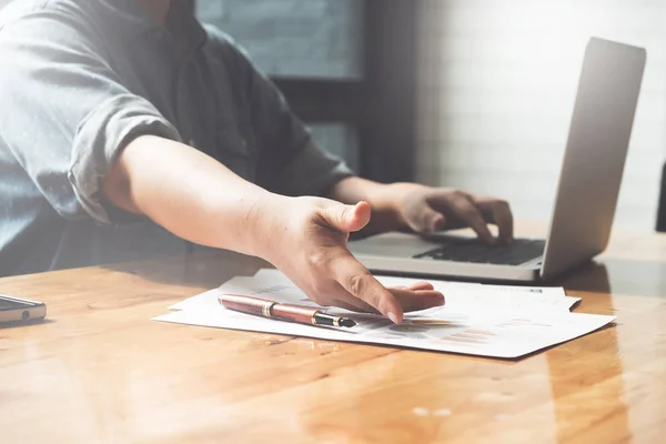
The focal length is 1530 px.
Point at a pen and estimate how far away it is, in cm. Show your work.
Location: (282, 311)
Opposite edges: (218, 299), (355, 324)
Size in pixels = √((355 - 218)² + (324 - 299)²) = 139 px
True size ≈ 10.7 cm
Distance = focal length · true size / size in pixels = 1530 · 10.7 / 139 = 117.8 cm
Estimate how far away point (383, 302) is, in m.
1.12
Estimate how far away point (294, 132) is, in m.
1.93
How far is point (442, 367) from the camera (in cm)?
104.8
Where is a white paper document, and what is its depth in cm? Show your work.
Location: (417, 330)
Opposite edges: (158, 316), (607, 323)
Size in pixels = √((607 - 158)² + (323 - 316)²) = 449 px
True size ≈ 34.4 cm
Distance = focal length · true size / size in pixels = 1530 · 34.4 / 449 = 117.2 cm
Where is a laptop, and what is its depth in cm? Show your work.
Location: (571, 198)
Opposite edges: (417, 275), (644, 67)
Size in pixels = √((644 - 417)² + (275 - 67)²) = 308 px
True size ≈ 28.4 cm
Distance = focal length · true size / size in pixels = 1530 · 28.4 / 308 = 141.1 cm
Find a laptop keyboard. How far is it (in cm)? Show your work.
Location: (486, 252)
Opposite edges: (414, 256), (543, 251)
Size in pixels = √((543 - 414)² + (256 - 251)²) = 129 px
True size ≈ 12.5 cm
Distance = focal length · true size / size in pixels = 1530 · 12.5 / 129 = 148.3 cm
